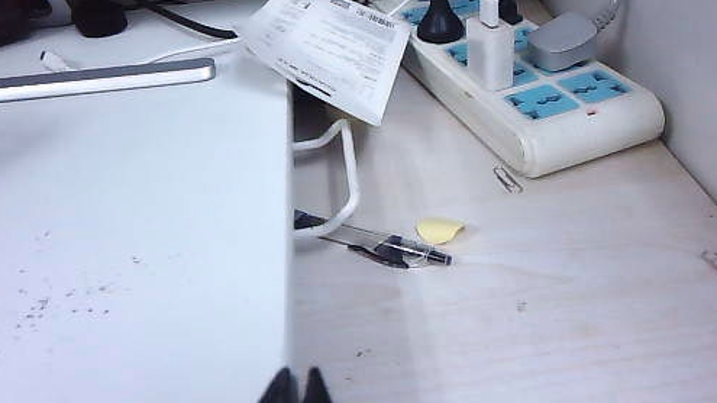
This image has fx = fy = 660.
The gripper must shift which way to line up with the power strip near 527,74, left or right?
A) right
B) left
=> A)
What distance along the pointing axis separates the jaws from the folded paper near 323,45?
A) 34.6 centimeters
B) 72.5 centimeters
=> A)
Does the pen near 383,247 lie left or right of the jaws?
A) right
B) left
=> A)
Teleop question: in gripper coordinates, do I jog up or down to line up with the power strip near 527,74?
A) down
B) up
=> A)
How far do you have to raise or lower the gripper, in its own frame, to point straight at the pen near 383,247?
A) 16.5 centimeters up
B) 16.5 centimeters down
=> B)
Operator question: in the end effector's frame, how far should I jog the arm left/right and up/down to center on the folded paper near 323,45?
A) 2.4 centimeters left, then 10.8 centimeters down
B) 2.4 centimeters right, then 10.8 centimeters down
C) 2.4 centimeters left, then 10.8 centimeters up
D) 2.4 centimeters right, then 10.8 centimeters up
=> A)
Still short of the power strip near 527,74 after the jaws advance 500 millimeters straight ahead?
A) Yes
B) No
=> B)
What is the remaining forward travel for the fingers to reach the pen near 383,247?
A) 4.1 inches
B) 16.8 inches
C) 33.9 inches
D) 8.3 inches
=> D)
